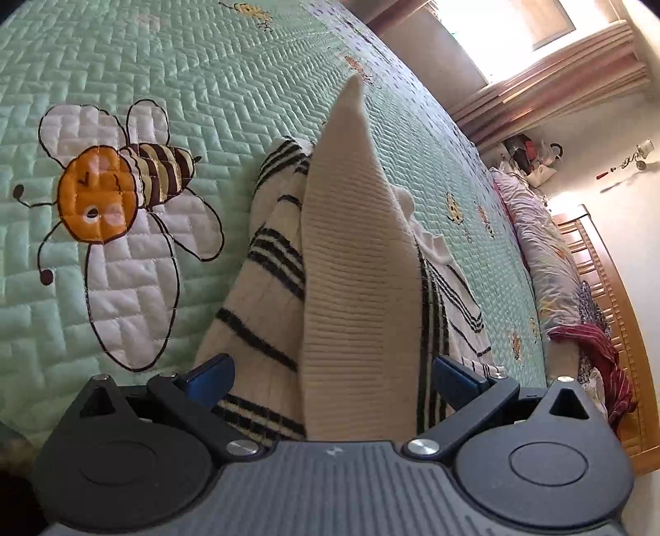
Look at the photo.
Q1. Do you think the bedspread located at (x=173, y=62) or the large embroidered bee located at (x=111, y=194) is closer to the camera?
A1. The large embroidered bee is the nearer one.

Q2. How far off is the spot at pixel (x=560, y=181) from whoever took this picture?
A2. About 194.4 cm.

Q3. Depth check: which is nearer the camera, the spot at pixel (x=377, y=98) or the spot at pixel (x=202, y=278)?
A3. The spot at pixel (x=202, y=278), it seems.

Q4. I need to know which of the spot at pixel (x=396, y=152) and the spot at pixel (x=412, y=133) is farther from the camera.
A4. That's the spot at pixel (x=412, y=133).

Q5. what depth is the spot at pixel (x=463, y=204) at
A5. The camera is 72.2 cm from the spot at pixel (x=463, y=204).

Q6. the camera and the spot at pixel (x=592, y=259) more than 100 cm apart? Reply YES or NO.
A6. YES

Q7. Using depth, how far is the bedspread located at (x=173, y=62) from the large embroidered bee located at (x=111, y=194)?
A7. It's about 18.4 cm.

